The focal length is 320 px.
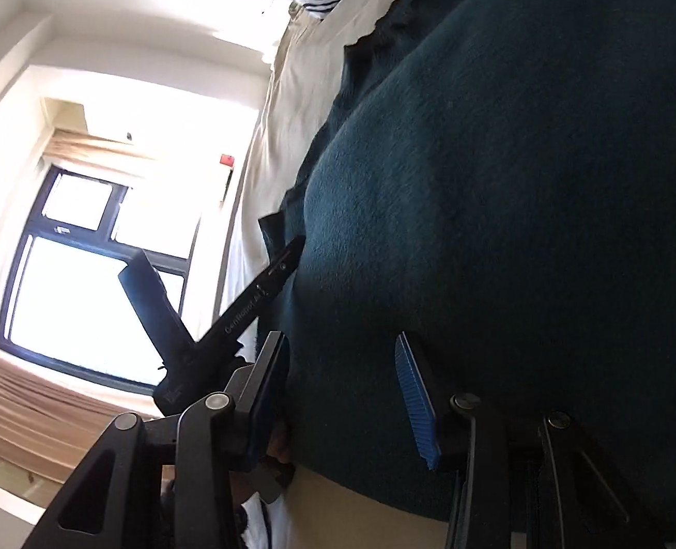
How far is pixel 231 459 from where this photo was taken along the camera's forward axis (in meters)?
0.067

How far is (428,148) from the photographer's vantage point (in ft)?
0.441

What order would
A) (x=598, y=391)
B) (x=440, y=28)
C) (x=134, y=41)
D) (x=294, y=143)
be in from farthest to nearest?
(x=134, y=41) → (x=294, y=143) → (x=440, y=28) → (x=598, y=391)

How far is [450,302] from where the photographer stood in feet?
0.377

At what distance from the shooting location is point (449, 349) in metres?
0.112

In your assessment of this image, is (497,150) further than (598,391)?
Yes

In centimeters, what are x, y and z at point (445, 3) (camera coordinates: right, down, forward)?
(6.9, -17.5, 14.2)

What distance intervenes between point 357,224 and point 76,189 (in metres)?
3.057

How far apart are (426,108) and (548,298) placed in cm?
10.8

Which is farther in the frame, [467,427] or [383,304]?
[383,304]

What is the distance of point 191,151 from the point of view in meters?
2.228

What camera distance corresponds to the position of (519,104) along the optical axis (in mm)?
95

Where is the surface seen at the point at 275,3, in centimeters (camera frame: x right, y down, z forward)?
(-36.9, -153.8, 130.7)

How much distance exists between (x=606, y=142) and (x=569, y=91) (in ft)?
0.085

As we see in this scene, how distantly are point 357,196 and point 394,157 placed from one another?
3.3 cm

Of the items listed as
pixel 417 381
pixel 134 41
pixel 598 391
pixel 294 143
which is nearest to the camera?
pixel 598 391

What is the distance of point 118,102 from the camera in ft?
5.295

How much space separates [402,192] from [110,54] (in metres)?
2.466

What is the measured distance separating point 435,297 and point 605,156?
0.082 metres

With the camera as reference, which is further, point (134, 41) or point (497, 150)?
point (134, 41)

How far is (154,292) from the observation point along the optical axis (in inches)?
8.79

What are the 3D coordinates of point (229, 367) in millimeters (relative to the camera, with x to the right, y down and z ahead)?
(-87, 75, 238)

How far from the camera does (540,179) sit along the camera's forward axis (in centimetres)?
8.7
